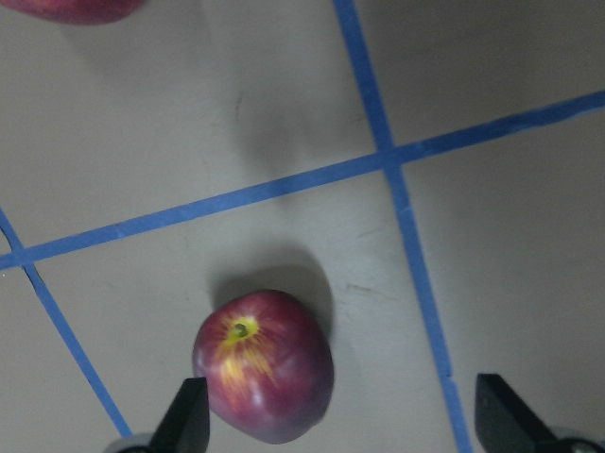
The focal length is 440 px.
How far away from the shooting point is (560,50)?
0.682ft

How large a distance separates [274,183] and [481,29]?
12.6cm

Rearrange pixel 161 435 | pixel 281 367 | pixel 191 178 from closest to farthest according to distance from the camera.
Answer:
1. pixel 161 435
2. pixel 281 367
3. pixel 191 178

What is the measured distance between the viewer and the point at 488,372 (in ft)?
0.91

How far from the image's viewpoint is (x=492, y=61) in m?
0.21

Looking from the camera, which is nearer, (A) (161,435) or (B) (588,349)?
(A) (161,435)

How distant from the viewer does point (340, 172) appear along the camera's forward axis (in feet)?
0.78

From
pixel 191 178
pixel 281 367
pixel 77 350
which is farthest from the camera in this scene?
pixel 77 350

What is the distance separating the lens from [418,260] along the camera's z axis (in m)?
0.25

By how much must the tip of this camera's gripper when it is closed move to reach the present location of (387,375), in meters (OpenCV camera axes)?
(0.040, 0.037, 0.122)

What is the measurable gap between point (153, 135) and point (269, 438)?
17.2 cm

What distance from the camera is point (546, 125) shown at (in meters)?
0.22

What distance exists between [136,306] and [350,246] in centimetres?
13.9

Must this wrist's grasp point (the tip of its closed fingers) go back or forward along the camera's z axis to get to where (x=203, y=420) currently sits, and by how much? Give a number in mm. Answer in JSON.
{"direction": "back", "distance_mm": 20}

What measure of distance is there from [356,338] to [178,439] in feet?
0.57

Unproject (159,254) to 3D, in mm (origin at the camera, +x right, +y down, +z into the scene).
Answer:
(-87, 16, 261)

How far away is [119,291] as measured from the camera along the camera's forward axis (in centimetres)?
27.2

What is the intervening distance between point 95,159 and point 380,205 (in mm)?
159

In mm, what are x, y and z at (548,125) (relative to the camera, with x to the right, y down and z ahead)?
(123, -52, 220)

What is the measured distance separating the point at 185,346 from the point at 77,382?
8.6 centimetres

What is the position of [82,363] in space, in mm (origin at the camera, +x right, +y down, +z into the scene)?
(-150, 91, 295)

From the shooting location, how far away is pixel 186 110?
22.9cm

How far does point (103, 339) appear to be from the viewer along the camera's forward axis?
286 millimetres

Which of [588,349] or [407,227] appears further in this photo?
[588,349]

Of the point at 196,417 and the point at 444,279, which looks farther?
the point at 444,279

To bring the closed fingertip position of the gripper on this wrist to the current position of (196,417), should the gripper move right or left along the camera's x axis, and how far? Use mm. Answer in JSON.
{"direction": "left", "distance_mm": 45}

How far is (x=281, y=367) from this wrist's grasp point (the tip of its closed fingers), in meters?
0.07
